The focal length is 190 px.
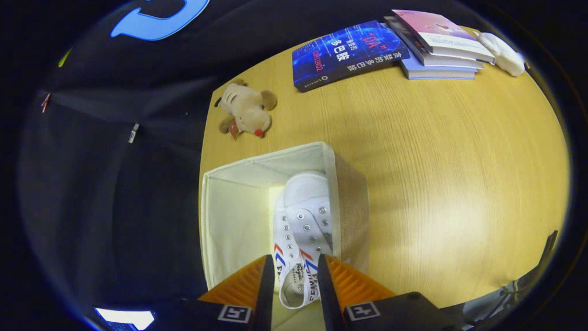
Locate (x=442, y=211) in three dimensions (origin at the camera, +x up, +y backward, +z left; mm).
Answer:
(-73, -219, -227)

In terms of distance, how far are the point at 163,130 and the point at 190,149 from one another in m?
0.19

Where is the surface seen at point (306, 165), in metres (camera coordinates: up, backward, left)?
(0.001, -0.217, -0.014)

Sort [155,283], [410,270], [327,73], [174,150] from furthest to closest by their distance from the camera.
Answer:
[174,150] → [155,283] → [327,73] → [410,270]

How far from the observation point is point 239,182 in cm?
31.3

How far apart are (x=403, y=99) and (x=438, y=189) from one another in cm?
19.3

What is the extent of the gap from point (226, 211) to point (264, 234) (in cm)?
11.1

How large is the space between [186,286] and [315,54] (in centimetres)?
115.8

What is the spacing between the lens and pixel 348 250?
0.16 metres

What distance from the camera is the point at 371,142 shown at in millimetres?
313

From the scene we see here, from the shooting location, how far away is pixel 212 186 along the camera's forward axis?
0.26 metres

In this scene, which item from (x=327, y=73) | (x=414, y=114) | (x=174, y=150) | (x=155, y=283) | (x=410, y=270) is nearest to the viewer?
(x=410, y=270)

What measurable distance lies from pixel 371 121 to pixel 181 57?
700 millimetres

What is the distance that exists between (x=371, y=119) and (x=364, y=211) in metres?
0.19

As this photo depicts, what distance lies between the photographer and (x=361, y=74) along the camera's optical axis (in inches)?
13.83

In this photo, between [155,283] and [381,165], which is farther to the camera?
[155,283]

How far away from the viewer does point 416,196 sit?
0.25 metres

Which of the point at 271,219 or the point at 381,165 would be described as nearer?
the point at 381,165

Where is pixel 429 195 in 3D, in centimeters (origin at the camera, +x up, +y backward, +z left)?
(-4.7, -23.7, -20.9)

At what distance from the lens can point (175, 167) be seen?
0.81 m

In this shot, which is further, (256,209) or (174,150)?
(174,150)

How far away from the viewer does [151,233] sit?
0.63 m

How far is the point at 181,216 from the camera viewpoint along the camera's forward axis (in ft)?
2.52
